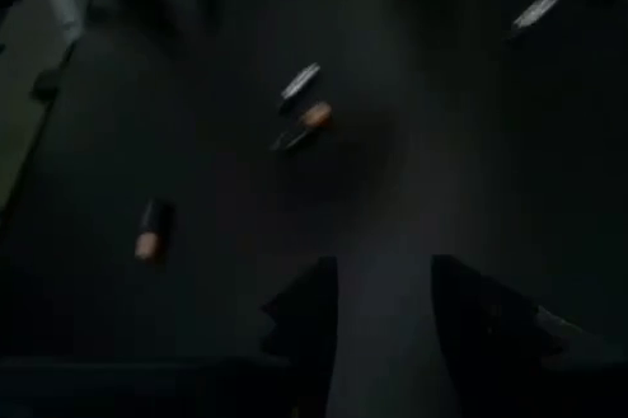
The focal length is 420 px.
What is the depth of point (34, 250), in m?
0.350
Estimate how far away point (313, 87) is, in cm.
33.9
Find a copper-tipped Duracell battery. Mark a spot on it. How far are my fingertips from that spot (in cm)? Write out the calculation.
Where the fingertips would meet: at (382, 270), depth ≈ 10.9 cm
Copper-tipped Duracell battery: at (155, 215), depth ≈ 31.8 cm
Ahead = object depth - fingertip depth = 31.8 - 10.9 = 20.9 cm
Right of the fingertips ≈ -15.4 cm
Down from the fingertips ≈ -0.7 cm
Distance = sqrt(ahead^2 + right^2 + down^2) = sqrt(20.9^2 + (-15.4)^2 + (-0.7)^2) = 26.0 cm
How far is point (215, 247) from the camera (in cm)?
30.6
